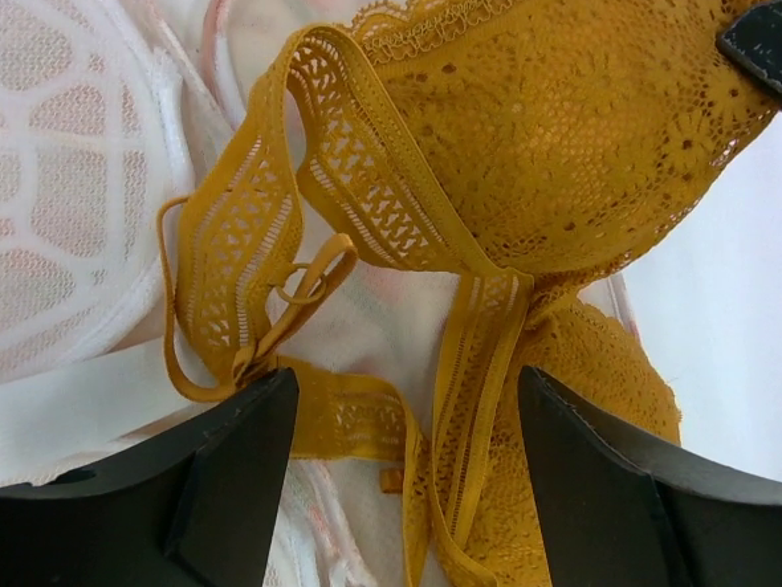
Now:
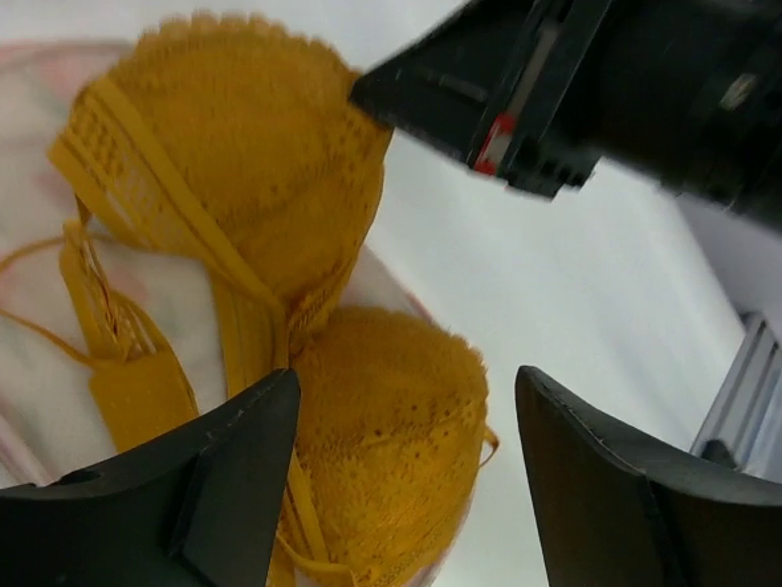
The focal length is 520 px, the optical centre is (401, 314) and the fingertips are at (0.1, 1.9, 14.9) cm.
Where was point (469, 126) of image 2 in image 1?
out of view
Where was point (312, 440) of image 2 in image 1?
[513, 432]
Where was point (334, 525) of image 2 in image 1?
[490, 527]
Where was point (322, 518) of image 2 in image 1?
[481, 514]
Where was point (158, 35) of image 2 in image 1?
out of view
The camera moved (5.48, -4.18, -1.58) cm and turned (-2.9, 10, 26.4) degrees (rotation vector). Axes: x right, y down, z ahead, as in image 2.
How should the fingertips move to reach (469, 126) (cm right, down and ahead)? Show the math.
Same point in image 1: out of view, so can't triangulate
Depth by eye ≈ 19.0 cm
Right of the camera = (x - centre x) × depth / focal length = (469 - 401) × 19.0 / 520 = 2.5 cm
Down from the camera = (y - centre y) × depth / focal length = (126 - 314) × 19.0 / 520 = -6.9 cm
From the fingertips = (right, down, depth) - fingertips = (2.5, -6.9, 19.0) - (0.1, 1.9, 14.9) = (2.4, -8.8, 4.1) cm
Would the fingertips close on that exact spot? no
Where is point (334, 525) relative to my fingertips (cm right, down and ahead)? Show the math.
Same point in image 1: (490, 527)
Lens distortion: small
Without the rotation = (490, 527) rotated by (2.9, -10, -26.4) degrees = (476, 454)
Parallax in x = 476 - 334 = 142 px
Pixels from centre = 476 - 401 = 75 px
Depth = (focal length × move right - pixels from centre × move ahead) / parallax = (520 × 5.48 - 75 × (-1.58)) / 142 = (2849.6 - (-118.5)) / 142 = 2968.1 / 142 = 20.9 cm
Right of the camera = (x - centre x) × depth / focal length = (334 - 401) × 20.9 / 520 = -2.7 cm
Down from the camera = (y - centre y) × depth / focal length = (525 - 314) × 20.9 / 520 = 8.5 cm
From the fingertips = (right, down, depth) - fingertips = (-2.7, 8.5, 20.9) - (0.1, 1.9, 14.9) = (-2.8, 6.6, 6.0) cm
Would the fingertips close on that exact spot? no
